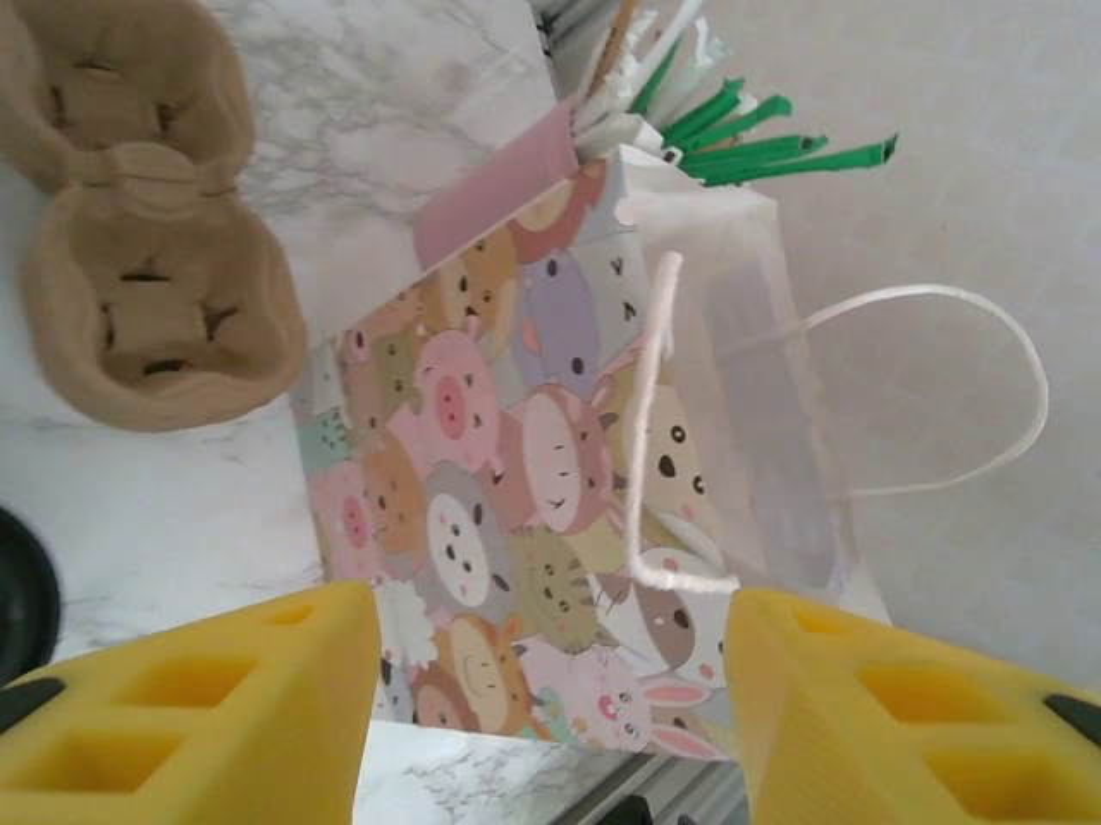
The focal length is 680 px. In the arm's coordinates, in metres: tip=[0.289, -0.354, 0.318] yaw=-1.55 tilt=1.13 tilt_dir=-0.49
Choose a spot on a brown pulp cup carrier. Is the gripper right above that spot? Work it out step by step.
Brown pulp cup carrier: at (162, 305)
Where the gripper would land: (52, 656)
Error right in the picture ≈ -0.003 m
Error up in the picture ≈ 0.161 m
Picture right, in the arm's axes = (cos(yaw), sin(yaw)) = (cos(-1.55), sin(-1.55)) = (0.021, -1.000)
Picture up, in the arm's axes = (-sin(yaw), cos(yaw)) = (1.000, 0.021)
Move = error right * picture right + error up * picture up = -0.003 * (0.021, -1.000) + 0.161 * (1.000, 0.021) = (0.161, 0.006) m
New position = tip + move = (0.289, -0.354) + (0.161, 0.006) = (0.450, -0.348) m
Distance to move = sqrt(0.161^2 + 0.006^2) = 0.161 m
Lined up (within 0.02 m)? 0.161 >= 0.02, so no
